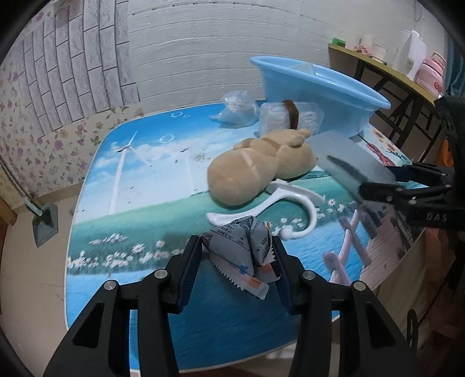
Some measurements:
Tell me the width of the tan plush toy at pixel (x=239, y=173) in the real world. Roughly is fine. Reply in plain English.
Approximately 4 centimetres.
